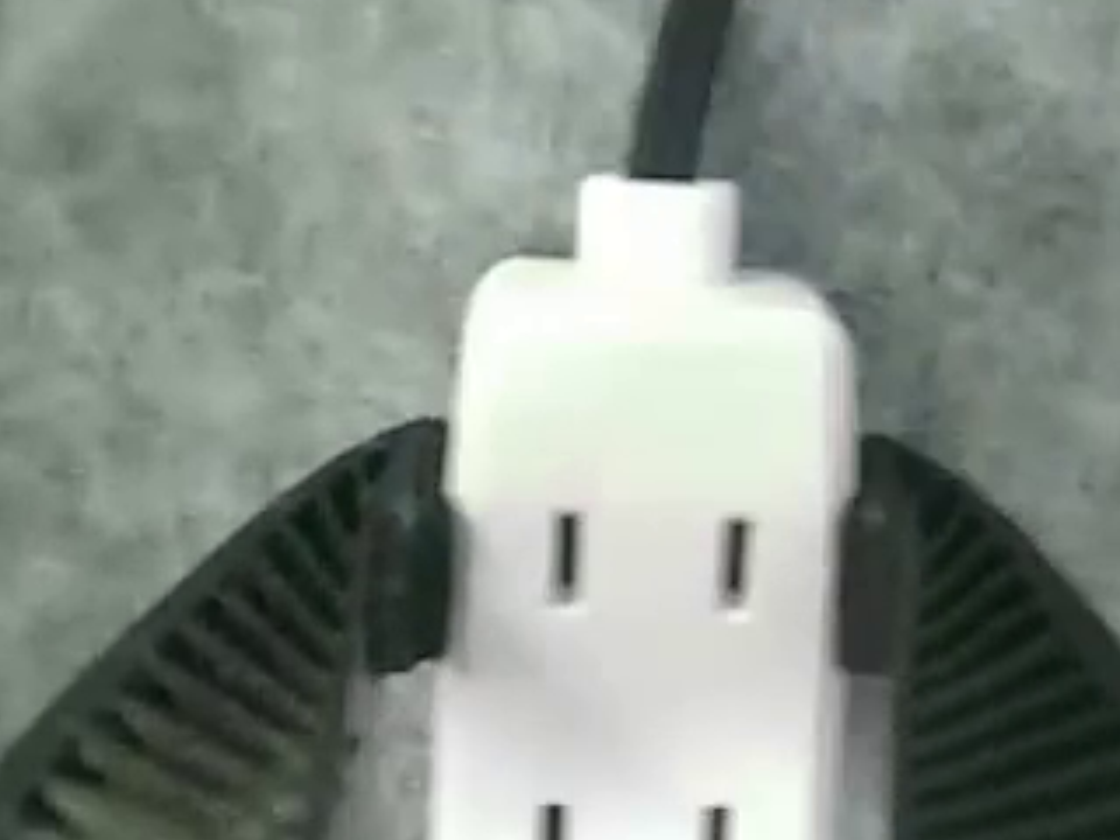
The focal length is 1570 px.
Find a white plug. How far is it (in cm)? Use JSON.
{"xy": [652, 449], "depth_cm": 11.4}
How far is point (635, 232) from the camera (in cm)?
11.3
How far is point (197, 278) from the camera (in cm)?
13.0
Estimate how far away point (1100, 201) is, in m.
0.123
